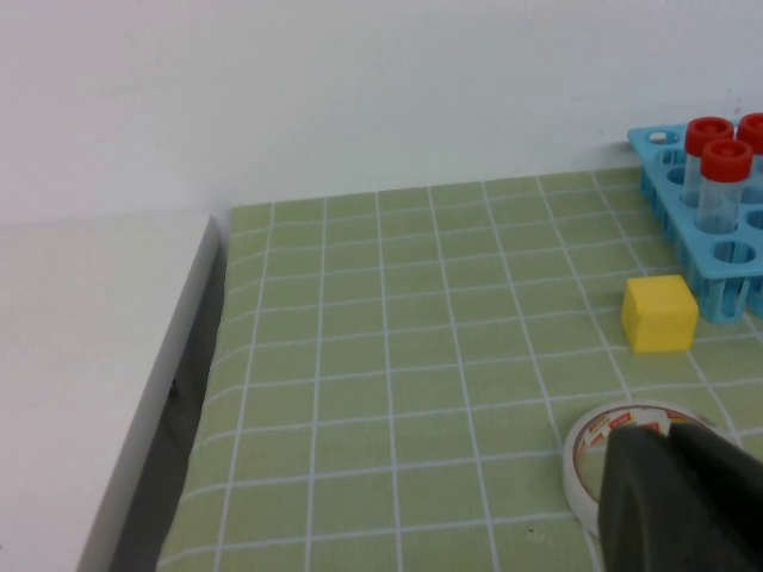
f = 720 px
In the image, should the test tube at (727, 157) move up or down to reach the yellow cube at (661, 310)?
down
Relative to the yellow cube at (661, 310), how far left/right, up/down and forward/back is the blue rack at (721, 265), using the camera's directions? Measure in mm. Count right and up and forward as positive.
40, 29, 4
Would the yellow cube at (661, 310) turn out narrow enough for fingers spreading to 20 millimeters? True or false?
False.
which direction does the test tube have to move sideways to be centered in the pic?
left
